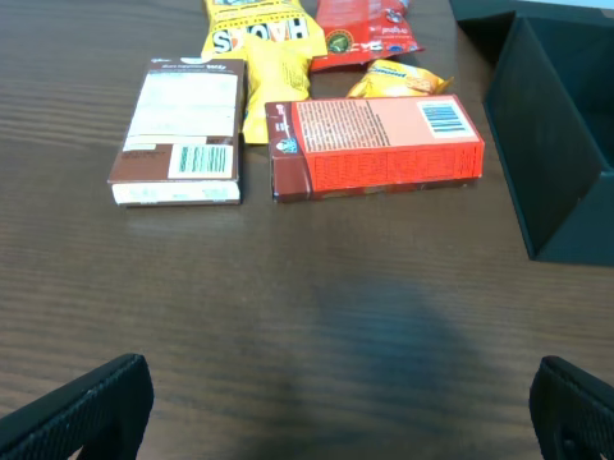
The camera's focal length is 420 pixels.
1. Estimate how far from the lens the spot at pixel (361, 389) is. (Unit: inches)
The depth is 8.1 in.
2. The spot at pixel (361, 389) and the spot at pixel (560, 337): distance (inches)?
The distance is about 4.7 in.
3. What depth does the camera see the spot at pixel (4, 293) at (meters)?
About 0.239 m from the camera.
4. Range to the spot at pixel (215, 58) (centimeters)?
That's 34.4 cm.
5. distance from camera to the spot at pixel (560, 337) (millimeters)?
Roughly 224 mm.
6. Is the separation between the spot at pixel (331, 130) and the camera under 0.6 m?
Yes.
